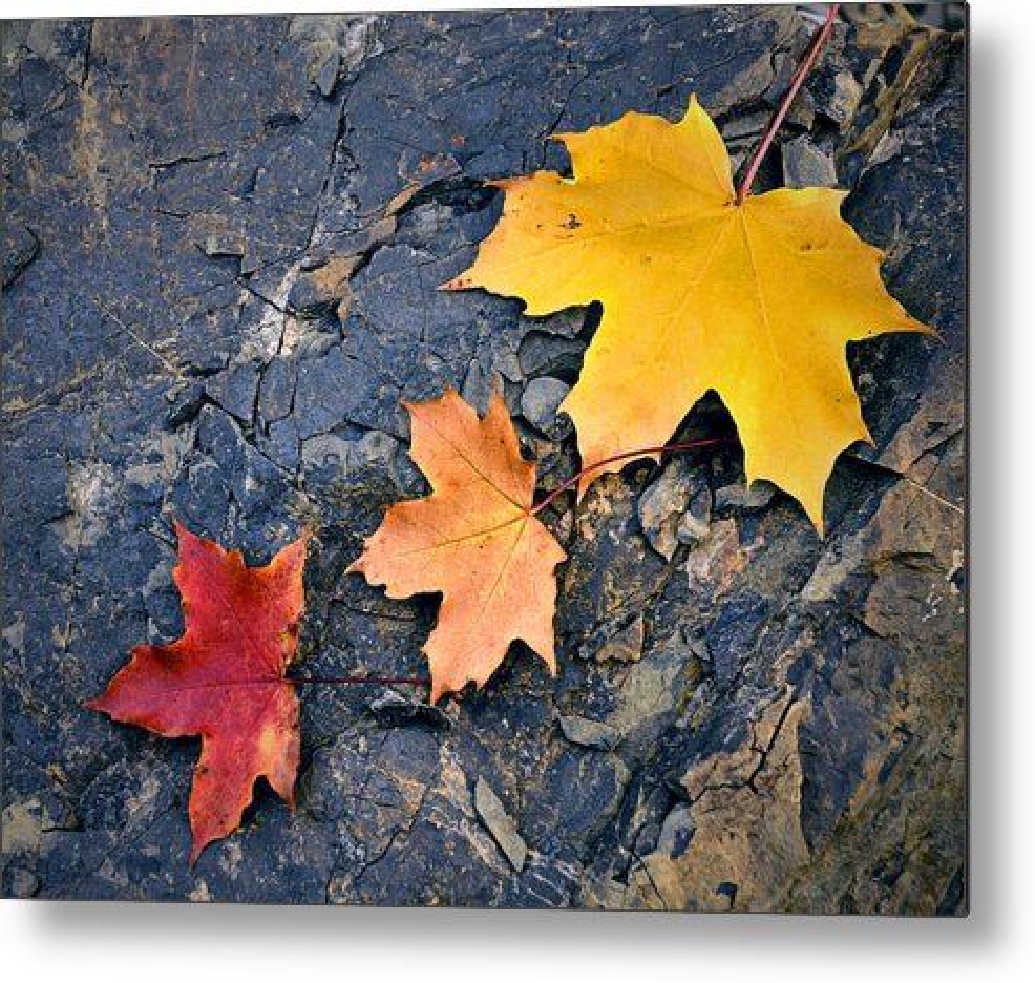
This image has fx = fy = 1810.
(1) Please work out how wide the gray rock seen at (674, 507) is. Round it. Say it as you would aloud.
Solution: Two centimetres
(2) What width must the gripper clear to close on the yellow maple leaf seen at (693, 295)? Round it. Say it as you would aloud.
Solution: Twelve centimetres
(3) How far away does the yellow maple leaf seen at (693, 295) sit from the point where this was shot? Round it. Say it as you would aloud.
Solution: Fifty centimetres
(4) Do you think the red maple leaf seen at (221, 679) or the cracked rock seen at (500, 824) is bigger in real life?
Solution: The red maple leaf
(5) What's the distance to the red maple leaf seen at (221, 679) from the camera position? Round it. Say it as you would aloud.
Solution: Fifty-one centimetres
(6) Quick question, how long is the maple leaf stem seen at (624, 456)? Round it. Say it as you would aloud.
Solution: Six centimetres
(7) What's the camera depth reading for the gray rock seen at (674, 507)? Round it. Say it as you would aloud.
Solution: Fifty-two centimetres
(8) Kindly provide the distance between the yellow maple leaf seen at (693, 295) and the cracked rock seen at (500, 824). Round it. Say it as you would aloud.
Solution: Sixteen centimetres
